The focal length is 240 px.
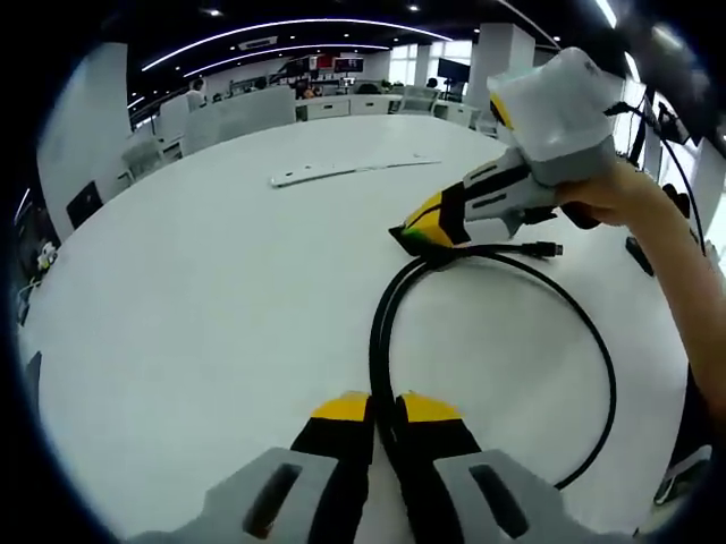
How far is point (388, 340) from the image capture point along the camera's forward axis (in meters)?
0.154

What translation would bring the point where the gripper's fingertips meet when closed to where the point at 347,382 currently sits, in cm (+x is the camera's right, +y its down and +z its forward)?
(-1.8, 1.4, 1.4)

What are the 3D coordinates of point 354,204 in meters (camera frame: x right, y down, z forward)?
(-0.032, -0.091, 0.282)

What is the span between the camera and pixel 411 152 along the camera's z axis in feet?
1.475

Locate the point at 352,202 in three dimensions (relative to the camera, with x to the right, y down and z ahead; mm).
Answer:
(-36, -96, 287)

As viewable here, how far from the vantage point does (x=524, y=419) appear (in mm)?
118

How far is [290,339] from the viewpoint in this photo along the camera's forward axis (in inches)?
6.17

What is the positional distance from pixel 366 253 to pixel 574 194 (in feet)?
0.593

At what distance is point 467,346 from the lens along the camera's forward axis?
0.159 m

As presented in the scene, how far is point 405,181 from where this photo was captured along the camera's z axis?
0.338 m

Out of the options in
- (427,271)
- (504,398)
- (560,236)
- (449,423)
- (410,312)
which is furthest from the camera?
(560,236)

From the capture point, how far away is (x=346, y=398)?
9.5 centimetres

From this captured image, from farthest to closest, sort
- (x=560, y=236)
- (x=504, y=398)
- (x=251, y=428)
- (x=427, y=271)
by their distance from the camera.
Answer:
1. (x=560, y=236)
2. (x=427, y=271)
3. (x=504, y=398)
4. (x=251, y=428)

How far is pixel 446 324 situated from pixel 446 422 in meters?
0.101

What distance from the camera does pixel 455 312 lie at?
7.06 inches

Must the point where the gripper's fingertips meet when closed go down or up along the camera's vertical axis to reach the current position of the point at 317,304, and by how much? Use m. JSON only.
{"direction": "up", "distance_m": 0.031}

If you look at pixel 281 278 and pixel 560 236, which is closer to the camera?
pixel 281 278

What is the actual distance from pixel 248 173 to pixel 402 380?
43.0 centimetres

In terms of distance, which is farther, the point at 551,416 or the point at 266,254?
the point at 266,254

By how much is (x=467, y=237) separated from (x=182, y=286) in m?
0.272

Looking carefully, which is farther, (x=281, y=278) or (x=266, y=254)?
(x=266, y=254)

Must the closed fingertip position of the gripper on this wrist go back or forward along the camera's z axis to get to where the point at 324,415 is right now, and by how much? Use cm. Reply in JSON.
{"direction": "back", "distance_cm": 4.4}

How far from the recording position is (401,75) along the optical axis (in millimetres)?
4041

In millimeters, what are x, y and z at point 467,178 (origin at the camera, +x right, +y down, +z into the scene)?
(76, -88, 188)

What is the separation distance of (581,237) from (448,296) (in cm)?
29.5

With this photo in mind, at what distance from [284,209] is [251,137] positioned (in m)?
0.600

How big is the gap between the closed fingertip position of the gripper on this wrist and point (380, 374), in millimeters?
13
